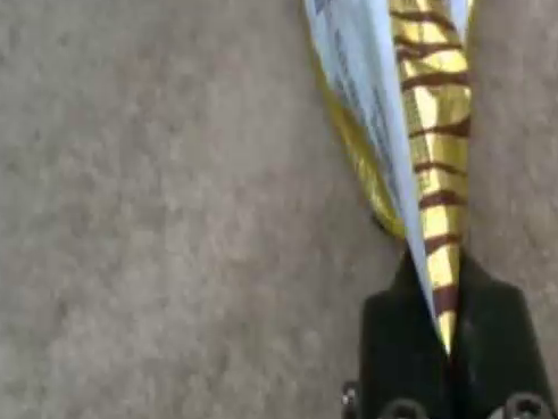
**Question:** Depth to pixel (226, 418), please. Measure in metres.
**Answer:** About 0.129 metres

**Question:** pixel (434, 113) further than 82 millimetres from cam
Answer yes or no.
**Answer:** Yes

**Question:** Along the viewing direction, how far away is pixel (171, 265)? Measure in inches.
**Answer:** About 5.9 inches

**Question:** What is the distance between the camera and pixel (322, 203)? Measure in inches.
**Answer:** About 5.6 inches

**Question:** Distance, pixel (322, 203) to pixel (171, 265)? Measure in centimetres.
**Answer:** About 4.1 centimetres

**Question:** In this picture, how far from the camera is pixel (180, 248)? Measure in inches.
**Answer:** About 5.9 inches

